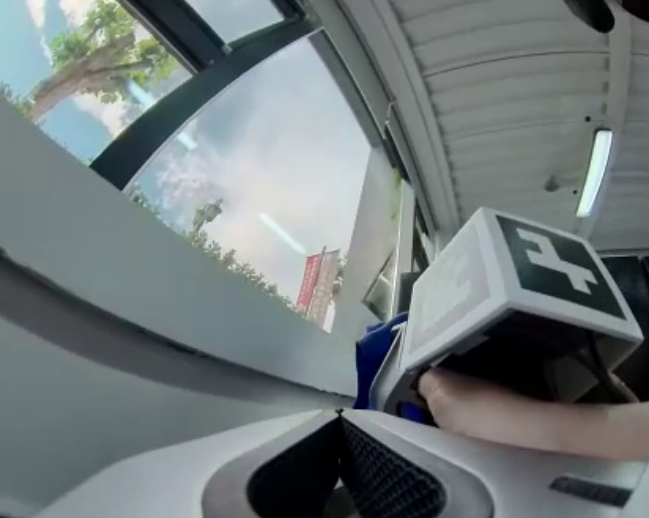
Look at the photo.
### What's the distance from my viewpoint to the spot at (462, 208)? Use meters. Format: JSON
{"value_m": 2.971}

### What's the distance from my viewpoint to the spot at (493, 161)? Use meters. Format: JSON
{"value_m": 2.301}

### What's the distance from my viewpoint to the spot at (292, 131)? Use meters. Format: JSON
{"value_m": 0.978}

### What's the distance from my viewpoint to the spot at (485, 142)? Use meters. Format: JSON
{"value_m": 2.171}

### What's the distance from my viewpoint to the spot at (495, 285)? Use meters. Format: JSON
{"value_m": 0.072}

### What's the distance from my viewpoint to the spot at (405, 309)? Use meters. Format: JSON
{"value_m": 0.311}

